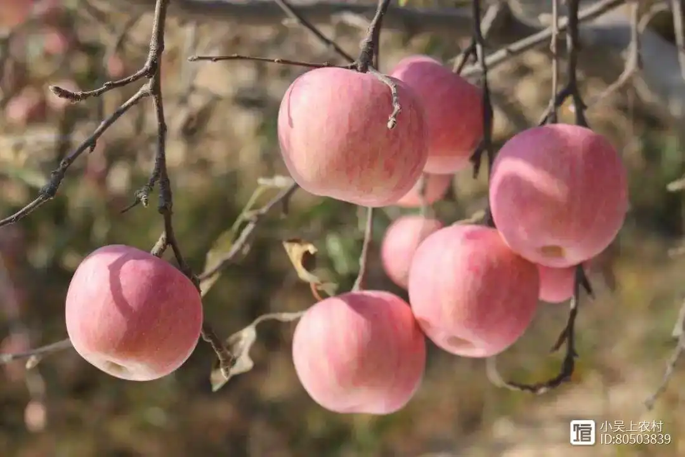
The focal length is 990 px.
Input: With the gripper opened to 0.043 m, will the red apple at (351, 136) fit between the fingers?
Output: No.
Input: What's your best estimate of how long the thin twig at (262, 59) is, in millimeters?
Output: 79 mm.
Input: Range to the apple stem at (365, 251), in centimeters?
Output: 60.8 cm.
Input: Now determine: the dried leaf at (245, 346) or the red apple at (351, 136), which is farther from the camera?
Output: The dried leaf.
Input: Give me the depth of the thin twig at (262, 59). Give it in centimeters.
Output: 47.3 cm.
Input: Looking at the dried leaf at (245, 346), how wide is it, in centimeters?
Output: 2.4 cm.
